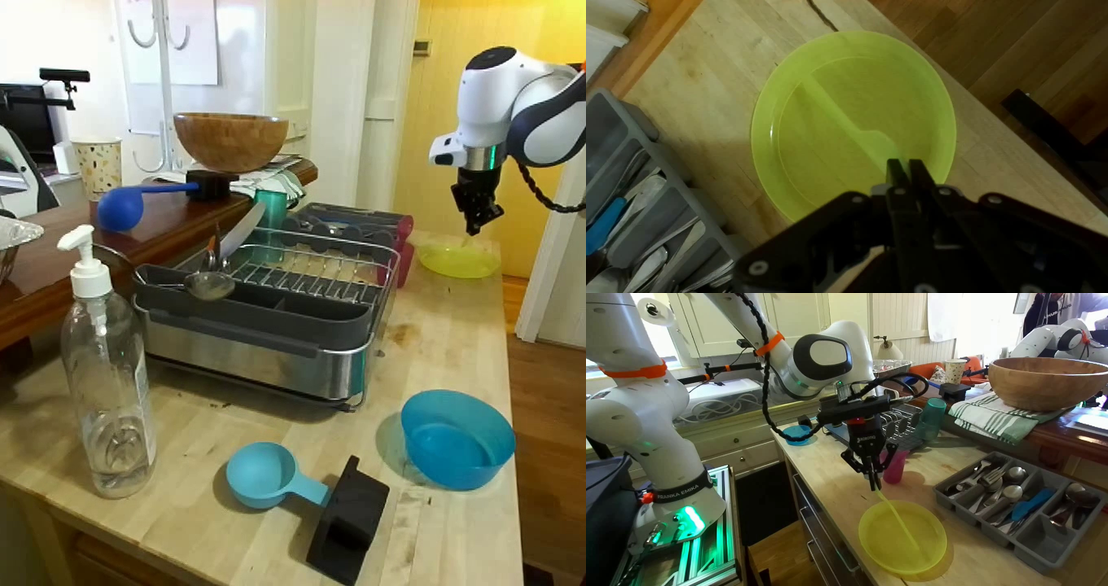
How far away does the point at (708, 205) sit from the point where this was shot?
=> 28.9cm
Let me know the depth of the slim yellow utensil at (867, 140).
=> 27.6cm
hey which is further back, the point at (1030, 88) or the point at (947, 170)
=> the point at (1030, 88)
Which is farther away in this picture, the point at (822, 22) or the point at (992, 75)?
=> the point at (992, 75)
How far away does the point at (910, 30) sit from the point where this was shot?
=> 118.4cm
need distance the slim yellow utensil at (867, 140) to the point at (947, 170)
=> 7.6cm
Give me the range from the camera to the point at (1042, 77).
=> 106.5cm
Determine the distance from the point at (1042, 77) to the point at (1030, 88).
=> 5.4cm
